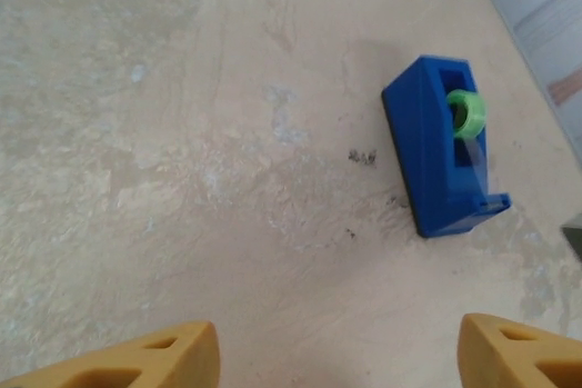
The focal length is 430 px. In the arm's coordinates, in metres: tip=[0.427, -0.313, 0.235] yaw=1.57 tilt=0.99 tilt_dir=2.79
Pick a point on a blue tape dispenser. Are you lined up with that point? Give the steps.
Blue tape dispenser: pixel (444, 143)
Where the gripper would land if lowered straight down: (173, 364)
Offset right in the picture ≈ 0.181 m
Offset up in the picture ≈ 0.172 m
Picture right, in the arm's axes = (cos(yaw), sin(yaw)) = (cos(1.57), sin(1.57)) = (0.001, 1.000)
Picture up, in the arm's axes = (-sin(yaw), cos(yaw)) = (-1.000, 0.001)
Move = offset right × picture right + offset up × picture up = 0.181 × (0.001, 1.000) + 0.172 × (-1.000, 0.001) = (-0.172, 0.181) m
Target = tip + move = (0.427, -0.313) + (-0.172, 0.181) = (0.255, -0.132) m
Distance to move = √((-0.172)² + 0.181²) = 0.250 m
Lined up (within 0.02 m)? 0.250 ≥ 0.02, so no
